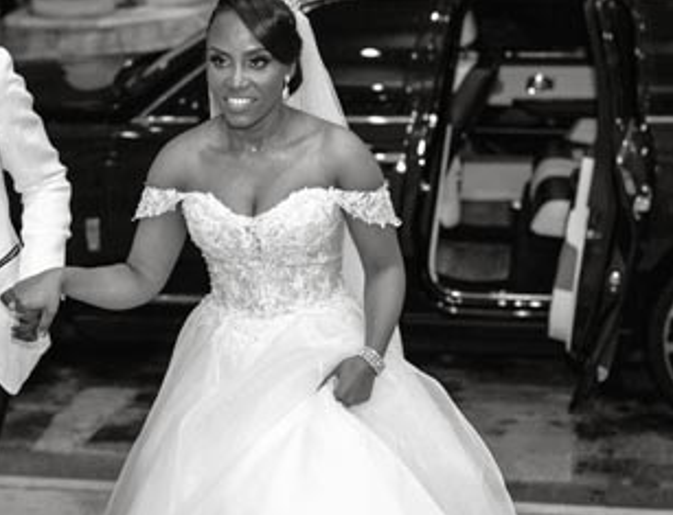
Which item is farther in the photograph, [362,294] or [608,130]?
[608,130]

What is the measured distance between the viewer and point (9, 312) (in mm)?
4319

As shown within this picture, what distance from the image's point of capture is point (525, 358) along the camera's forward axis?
25.9 feet

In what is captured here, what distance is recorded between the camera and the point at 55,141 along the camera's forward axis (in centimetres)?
719

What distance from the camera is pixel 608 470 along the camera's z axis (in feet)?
22.5

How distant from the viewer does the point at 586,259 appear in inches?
260

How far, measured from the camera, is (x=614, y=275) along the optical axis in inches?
251

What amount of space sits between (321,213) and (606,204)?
2314mm

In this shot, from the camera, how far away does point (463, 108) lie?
7.92 m

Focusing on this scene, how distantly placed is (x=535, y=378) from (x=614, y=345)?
1.31m

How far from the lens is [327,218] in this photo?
440 cm

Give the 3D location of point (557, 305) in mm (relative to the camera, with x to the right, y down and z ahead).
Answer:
(789, 172, 6802)

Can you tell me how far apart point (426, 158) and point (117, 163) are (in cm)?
117

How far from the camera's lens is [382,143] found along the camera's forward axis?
7.02 m

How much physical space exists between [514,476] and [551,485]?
0.47 feet

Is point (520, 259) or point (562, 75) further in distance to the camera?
point (562, 75)

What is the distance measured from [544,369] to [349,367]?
361 centimetres

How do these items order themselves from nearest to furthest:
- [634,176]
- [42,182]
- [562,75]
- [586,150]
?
[42,182], [634,176], [586,150], [562,75]

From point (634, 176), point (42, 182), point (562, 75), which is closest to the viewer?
point (42, 182)

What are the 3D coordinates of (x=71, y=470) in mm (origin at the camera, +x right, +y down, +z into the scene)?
(-961, 771, 6838)

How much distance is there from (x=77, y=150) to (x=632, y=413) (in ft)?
7.76

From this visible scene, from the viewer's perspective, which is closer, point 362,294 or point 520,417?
point 362,294

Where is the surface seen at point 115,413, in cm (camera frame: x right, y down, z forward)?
(-86, 60, 734)
